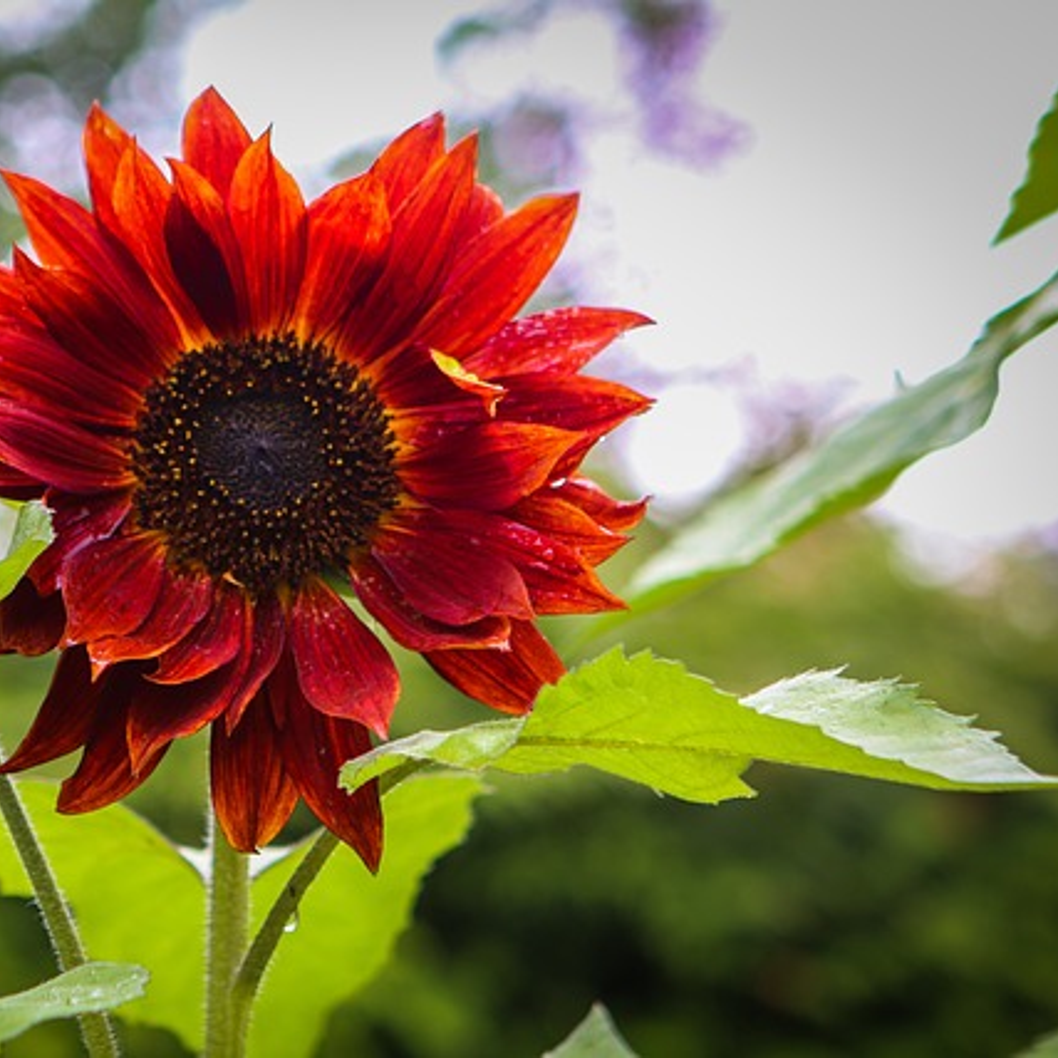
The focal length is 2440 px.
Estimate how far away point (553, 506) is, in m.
0.44
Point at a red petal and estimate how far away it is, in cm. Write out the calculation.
Position in the image: (415, 258)
Edge pixels: (362, 360), (472, 142)
Size in pixels = √((472 - 362)² + (360 - 142)²) = 244 px
Real size ≈ 4.5 cm
Distance from the camera = focal length × real size / size in pixels = 2440 × 4.5 / 244 = 45.0 cm
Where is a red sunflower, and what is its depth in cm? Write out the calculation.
Position in the image: (278, 454)
Edge pixels: (122, 796), (412, 127)
Size in pixels = √((412 - 122)² + (796 - 127)²) = 729 px
Real size ≈ 13.3 cm
Distance from the camera = focal length × real size / size in pixels = 2440 × 13.3 / 729 = 44.5 cm
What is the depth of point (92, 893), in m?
0.52
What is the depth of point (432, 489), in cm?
45.9
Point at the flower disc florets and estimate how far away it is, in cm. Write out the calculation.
Position in the image: (263, 462)
Edge pixels: (132, 457), (392, 467)
Size in pixels = √((392 - 132)² + (467 - 457)²) = 260 px
Real size ≈ 5.0 cm
Distance from the camera = focal length × real size / size in pixels = 2440 × 5.0 / 260 = 46.9 cm
